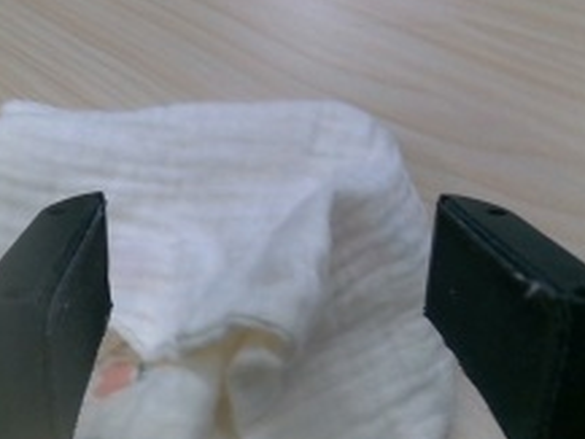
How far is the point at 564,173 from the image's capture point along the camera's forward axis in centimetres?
22.5

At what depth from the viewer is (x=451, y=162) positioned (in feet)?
0.751

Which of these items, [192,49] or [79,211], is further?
[192,49]

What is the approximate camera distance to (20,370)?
6.5 cm

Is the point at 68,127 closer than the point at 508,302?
No

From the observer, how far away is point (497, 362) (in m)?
0.083

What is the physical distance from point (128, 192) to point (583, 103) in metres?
0.179

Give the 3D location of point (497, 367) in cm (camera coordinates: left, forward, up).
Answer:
(-2.7, 8.3, -2.0)

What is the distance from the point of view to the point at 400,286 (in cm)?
19.2

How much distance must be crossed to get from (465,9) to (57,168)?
0.196 m

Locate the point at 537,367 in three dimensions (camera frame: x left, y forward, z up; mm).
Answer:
(-29, 75, -18)

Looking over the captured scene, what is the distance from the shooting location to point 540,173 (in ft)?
0.739

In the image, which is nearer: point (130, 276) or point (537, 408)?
point (537, 408)

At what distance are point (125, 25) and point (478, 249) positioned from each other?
0.808ft

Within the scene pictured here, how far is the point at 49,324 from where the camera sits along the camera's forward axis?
65 millimetres

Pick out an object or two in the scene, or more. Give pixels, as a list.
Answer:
- cloth (214, 281)

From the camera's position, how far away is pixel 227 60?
0.265 m

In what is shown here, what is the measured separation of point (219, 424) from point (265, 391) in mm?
17
